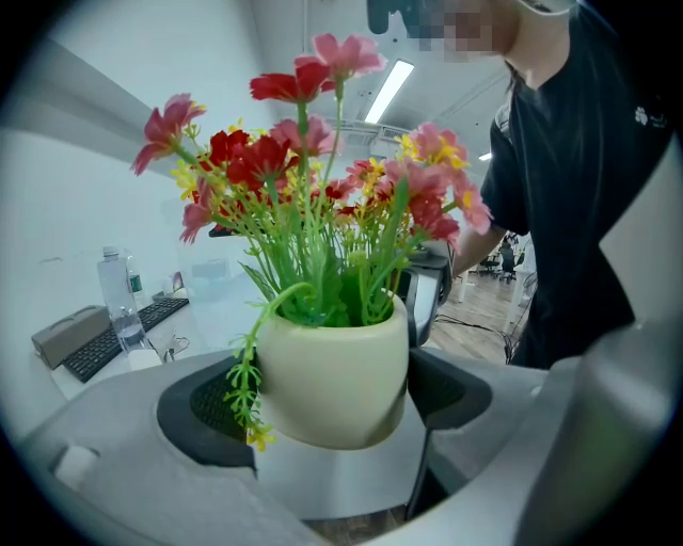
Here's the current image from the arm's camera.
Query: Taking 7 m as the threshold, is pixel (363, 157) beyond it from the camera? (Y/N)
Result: N
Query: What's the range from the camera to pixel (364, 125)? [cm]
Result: 238.9 cm
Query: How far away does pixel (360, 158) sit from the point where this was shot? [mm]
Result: 3116 mm
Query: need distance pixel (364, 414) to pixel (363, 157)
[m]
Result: 4.023 m
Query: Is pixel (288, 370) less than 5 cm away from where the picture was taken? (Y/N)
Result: N
